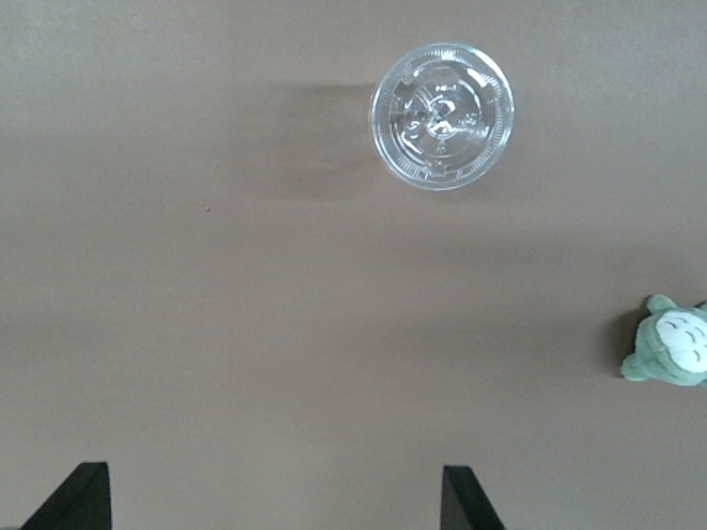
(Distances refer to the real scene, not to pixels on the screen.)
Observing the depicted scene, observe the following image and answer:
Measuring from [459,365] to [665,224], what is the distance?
249 millimetres

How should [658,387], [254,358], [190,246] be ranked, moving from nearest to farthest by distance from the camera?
1. [190,246]
2. [254,358]
3. [658,387]

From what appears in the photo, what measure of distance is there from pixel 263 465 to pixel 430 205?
0.33 metres

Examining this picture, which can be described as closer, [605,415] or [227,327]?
[227,327]

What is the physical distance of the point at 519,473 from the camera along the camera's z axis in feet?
2.11

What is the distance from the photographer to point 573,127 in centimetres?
54.4

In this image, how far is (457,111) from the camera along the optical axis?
0.39m

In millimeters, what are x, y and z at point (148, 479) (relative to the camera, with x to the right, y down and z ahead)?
(-222, 232, 593)

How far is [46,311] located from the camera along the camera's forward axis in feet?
1.75

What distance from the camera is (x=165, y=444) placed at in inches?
22.99

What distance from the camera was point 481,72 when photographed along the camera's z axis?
0.39 meters

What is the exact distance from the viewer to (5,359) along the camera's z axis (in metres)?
0.54

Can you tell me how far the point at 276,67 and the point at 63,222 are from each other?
24.4 cm

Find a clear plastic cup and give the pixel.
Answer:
(444,116)

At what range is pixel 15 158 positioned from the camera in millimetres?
493

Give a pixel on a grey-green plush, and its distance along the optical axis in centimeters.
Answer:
[681, 345], 55.1 centimeters

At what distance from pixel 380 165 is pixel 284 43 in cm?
13.9

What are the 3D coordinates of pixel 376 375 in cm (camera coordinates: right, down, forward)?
(2.3, 11.6, 59.0)
